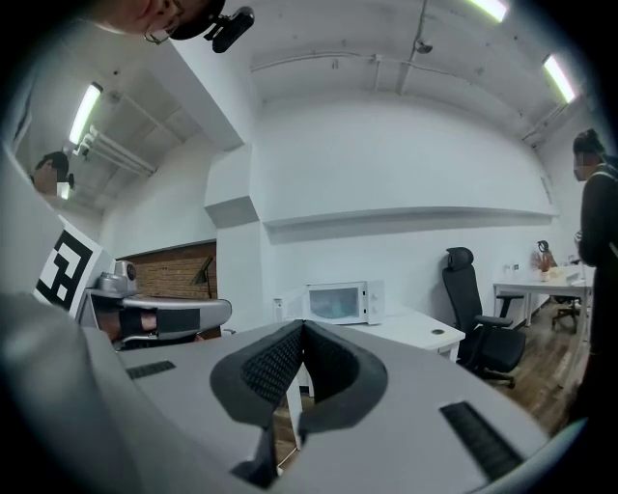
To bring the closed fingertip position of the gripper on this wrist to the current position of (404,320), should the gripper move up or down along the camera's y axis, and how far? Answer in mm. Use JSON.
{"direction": "down", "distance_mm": 363}

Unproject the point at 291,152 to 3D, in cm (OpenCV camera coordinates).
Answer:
(-14.9, -77.8, 108.0)

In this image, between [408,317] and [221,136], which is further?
[221,136]

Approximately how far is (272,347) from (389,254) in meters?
1.14

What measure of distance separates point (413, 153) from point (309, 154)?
2.907 feet

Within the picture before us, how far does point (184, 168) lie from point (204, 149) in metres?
0.33

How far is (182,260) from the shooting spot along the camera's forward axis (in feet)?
4.14

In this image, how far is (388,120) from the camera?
3.389ft

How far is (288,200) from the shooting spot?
1.02 meters

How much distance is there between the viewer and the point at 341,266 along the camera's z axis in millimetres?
1059

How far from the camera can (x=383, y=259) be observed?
1022 millimetres

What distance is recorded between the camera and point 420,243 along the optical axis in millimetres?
994

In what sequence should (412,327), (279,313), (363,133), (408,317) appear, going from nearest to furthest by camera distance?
1. (279,313)
2. (412,327)
3. (408,317)
4. (363,133)

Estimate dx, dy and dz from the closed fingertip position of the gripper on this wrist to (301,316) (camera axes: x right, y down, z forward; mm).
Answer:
(-30, 299, 585)

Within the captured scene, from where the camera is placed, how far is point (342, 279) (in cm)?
104.5

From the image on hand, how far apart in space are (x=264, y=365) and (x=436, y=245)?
140.1 centimetres

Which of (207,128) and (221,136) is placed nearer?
(207,128)

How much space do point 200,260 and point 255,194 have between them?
0.89m

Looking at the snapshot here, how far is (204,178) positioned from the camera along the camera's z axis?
121.9 centimetres

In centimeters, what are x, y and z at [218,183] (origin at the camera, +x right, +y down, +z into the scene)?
(-67.2, -47.0, 93.5)

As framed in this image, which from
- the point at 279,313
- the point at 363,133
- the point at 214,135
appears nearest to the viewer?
the point at 279,313

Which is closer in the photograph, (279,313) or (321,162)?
(279,313)

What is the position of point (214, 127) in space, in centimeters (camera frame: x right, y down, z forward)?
(-66.6, -84.3, 75.2)

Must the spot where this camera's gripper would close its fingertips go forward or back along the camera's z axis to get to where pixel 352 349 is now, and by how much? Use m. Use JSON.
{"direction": "back", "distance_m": 0.041}

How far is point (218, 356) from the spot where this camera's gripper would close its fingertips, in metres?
0.06

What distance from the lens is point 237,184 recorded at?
2.966ft

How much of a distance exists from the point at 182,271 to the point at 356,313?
168.9 centimetres
